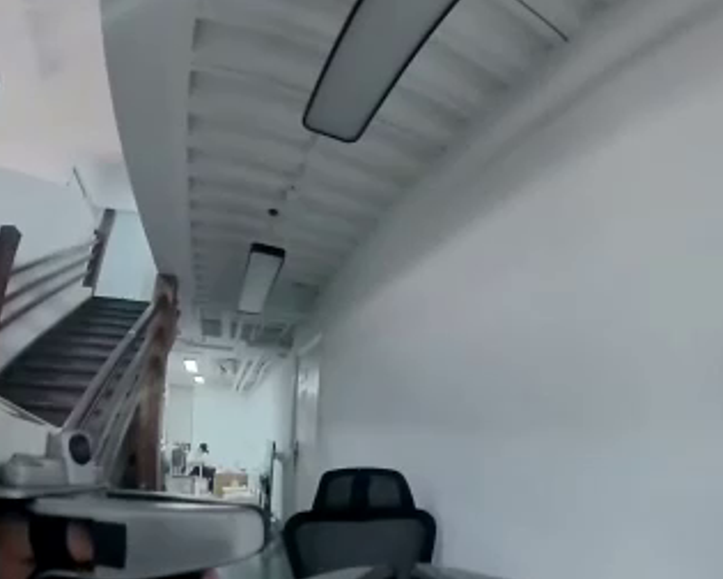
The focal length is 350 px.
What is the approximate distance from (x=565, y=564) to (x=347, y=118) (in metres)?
1.39

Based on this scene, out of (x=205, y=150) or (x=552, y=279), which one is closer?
(x=552, y=279)

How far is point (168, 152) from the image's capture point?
1596 mm

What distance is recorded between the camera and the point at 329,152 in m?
1.73

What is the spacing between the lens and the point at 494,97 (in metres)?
1.32

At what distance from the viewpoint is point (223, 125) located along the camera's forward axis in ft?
5.16

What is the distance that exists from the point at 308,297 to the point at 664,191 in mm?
2978

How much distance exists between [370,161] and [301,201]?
1.674 ft

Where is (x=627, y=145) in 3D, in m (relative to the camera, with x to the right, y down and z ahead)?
(0.631, -0.406, 0.734)

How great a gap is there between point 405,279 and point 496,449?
0.97m

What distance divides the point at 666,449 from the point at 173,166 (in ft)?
6.98

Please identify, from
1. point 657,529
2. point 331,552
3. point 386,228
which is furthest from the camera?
point 386,228

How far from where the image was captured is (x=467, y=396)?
1.08m

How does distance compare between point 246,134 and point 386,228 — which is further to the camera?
point 386,228

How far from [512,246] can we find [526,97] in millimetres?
584

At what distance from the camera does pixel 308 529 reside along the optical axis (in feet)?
3.08

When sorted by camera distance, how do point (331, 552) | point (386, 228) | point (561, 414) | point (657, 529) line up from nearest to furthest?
point (657, 529) → point (561, 414) → point (331, 552) → point (386, 228)

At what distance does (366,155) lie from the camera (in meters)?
1.72

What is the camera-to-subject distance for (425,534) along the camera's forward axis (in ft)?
3.09

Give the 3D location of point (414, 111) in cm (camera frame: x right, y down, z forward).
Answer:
(19.5, -74.7, 145.0)

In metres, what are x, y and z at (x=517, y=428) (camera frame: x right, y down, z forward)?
(0.429, 0.370, 0.837)

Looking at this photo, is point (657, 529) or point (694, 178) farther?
point (694, 178)

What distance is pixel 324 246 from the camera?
2.56 metres
